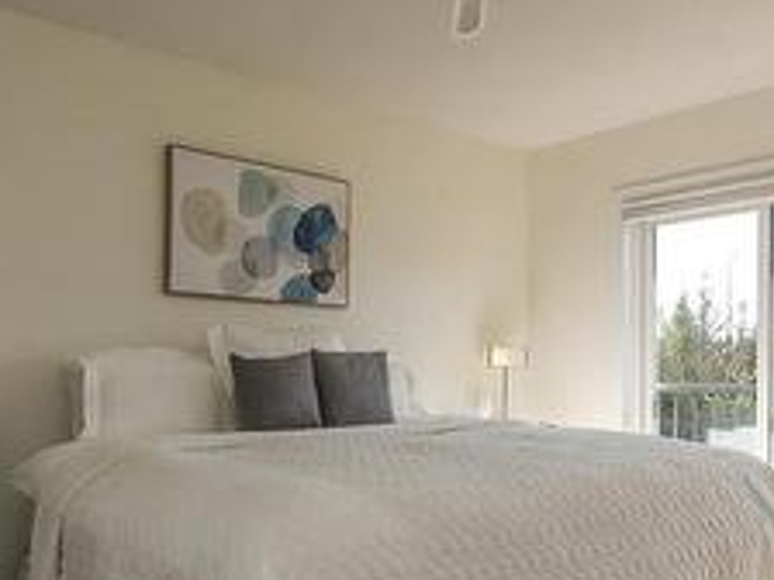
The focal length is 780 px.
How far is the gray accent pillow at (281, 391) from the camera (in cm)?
292.0
